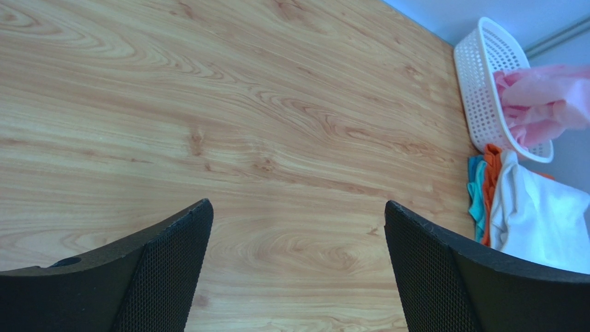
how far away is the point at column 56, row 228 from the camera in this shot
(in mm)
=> Around 257 mm.
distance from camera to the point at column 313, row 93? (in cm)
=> That's 46.5 cm.
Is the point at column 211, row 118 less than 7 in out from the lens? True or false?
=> False.
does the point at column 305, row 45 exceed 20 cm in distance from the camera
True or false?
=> True.
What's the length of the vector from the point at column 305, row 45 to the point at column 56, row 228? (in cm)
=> 40.4 cm
